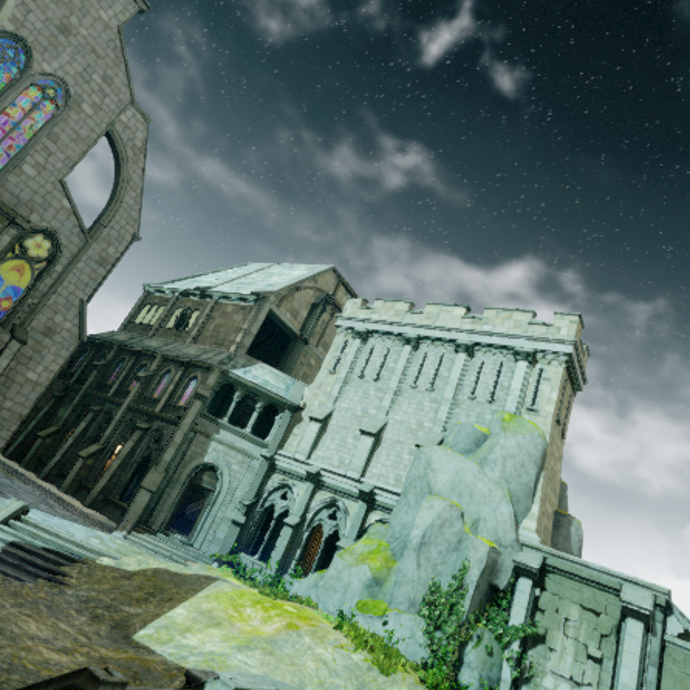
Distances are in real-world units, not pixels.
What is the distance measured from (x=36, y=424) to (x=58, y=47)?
2244cm

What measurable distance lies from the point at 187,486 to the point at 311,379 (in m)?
12.1

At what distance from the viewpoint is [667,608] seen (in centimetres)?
1686

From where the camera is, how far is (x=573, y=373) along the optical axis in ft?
79.9

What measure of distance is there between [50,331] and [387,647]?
21.8m

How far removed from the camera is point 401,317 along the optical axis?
2887 cm

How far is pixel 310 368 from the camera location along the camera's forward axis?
117 ft

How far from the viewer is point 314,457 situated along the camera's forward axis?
26412 millimetres

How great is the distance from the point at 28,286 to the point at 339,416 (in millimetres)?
17134

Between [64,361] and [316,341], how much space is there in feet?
52.6

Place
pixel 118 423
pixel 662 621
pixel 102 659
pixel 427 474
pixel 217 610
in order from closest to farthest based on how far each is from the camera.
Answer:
1. pixel 102 659
2. pixel 217 610
3. pixel 662 621
4. pixel 427 474
5. pixel 118 423

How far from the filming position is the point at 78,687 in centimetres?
726

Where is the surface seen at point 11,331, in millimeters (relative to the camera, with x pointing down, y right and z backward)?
(-727, -16109, -24281)

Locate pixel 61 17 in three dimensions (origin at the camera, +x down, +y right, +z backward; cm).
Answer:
(-1658, -1431, -2409)

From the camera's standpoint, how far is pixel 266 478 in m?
27.2

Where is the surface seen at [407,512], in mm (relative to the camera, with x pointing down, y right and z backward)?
(6937, 2662, -21256)

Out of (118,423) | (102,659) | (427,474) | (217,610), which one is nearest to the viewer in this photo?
(102,659)

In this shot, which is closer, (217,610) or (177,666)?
(177,666)

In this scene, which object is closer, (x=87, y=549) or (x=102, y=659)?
(x=102, y=659)

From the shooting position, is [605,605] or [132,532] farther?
[132,532]

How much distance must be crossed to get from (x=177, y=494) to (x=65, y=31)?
24.3m

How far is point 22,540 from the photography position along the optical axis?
1670 cm

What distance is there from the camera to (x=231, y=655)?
42.9 ft
